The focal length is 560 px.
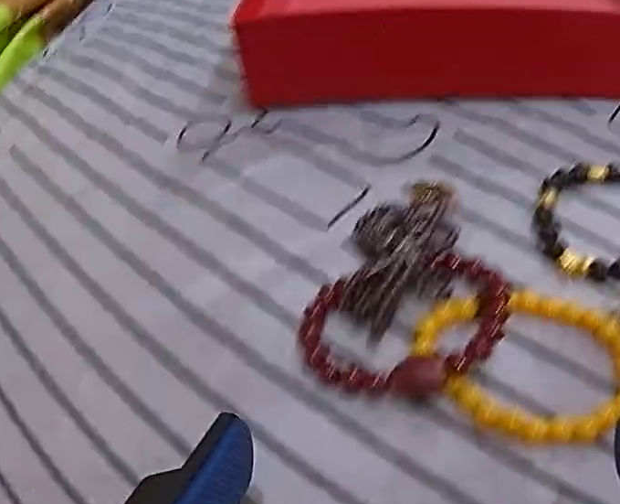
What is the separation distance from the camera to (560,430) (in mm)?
141

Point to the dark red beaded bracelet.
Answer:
(404, 322)

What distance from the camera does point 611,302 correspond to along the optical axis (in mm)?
170

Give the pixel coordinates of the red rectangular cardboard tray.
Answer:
(486, 57)

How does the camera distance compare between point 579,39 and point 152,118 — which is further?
point 152,118

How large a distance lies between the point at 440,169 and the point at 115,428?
0.157 metres

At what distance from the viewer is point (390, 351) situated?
0.174 m

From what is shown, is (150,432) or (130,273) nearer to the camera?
(150,432)

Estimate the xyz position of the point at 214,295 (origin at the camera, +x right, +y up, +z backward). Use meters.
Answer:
(-0.035, -0.015, -0.199)

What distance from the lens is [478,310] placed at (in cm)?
17.4

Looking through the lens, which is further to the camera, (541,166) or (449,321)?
(541,166)

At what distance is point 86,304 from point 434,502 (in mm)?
144

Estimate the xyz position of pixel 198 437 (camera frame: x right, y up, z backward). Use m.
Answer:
(-0.036, -0.056, -0.164)

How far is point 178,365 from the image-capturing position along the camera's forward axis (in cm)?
18.2

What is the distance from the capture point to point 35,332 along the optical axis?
7.86 inches

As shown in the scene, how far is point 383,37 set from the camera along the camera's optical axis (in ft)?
0.752

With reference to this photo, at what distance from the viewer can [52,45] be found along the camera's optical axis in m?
0.378

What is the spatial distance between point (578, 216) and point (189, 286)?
14.9 cm
